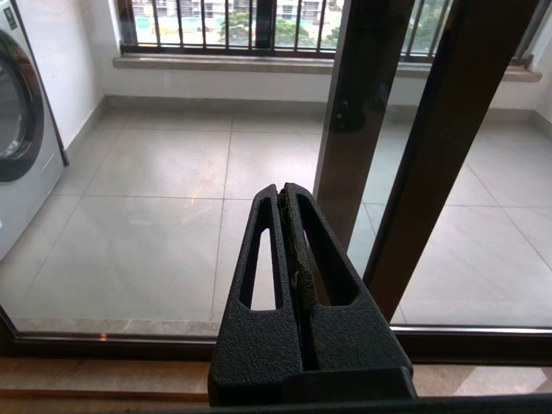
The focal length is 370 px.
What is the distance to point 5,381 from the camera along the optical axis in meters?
0.89

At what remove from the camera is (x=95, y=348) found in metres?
0.96

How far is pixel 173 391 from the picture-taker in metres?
0.92

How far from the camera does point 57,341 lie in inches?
37.36

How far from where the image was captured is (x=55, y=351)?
3.137ft

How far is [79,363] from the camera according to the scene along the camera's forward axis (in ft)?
3.12

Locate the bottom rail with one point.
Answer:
(204,345)

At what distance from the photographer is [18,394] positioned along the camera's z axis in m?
0.89

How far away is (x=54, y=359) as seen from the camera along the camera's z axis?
962 mm
